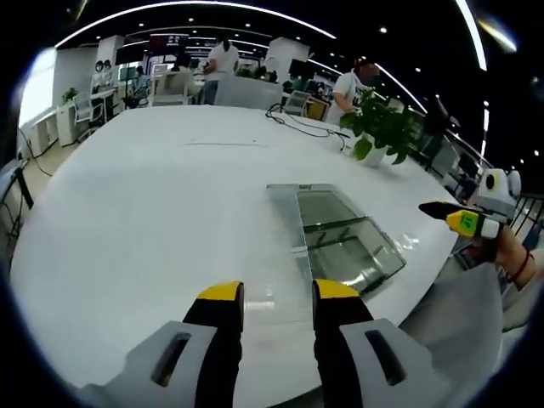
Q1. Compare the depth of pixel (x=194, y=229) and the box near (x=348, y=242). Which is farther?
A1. Between pixel (x=194, y=229) and the box near (x=348, y=242), the more distant from the lens is the box near (x=348, y=242).

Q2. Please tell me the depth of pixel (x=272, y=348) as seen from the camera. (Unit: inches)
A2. Pixel (x=272, y=348) sits 5.6 inches from the camera.

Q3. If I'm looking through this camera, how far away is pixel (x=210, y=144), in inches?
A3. Relative to the camera, pixel (x=210, y=144) sits at a depth of 18.5 inches.

